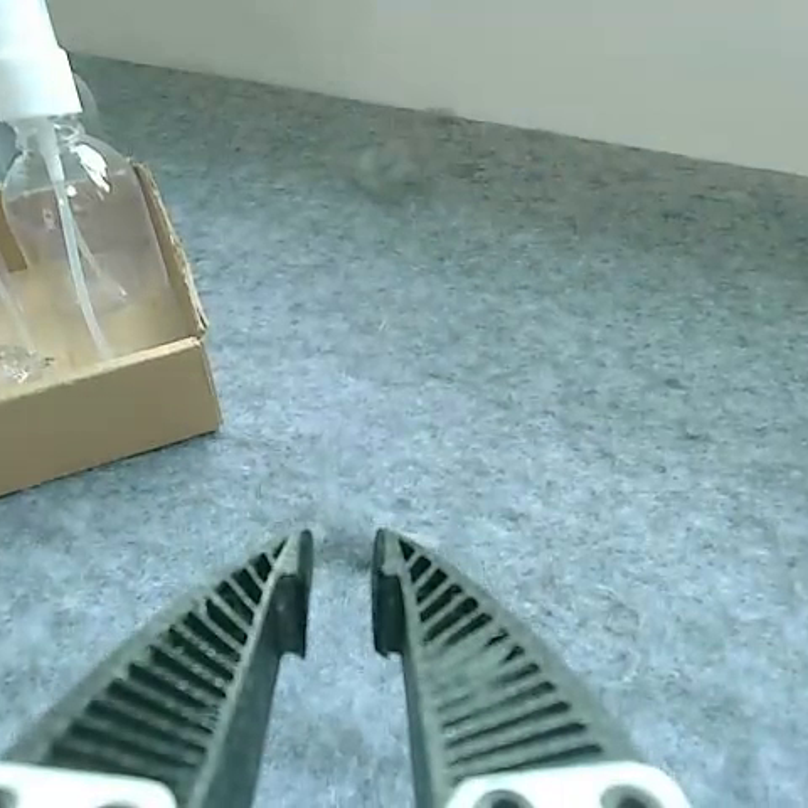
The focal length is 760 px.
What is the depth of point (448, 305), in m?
0.320
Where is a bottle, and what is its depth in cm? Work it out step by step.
Pixel: (74, 209)
Edges: (3, 201), (113, 149)
Span in the image = √((113 - 3)² + (201 - 149)²) = 122 px
Real span ≈ 3.6 cm
Depth = focal length · real span / span in the image = 760 · 3.6 / 122 = 22.4 cm
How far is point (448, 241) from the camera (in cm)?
35.6
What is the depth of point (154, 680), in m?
0.092
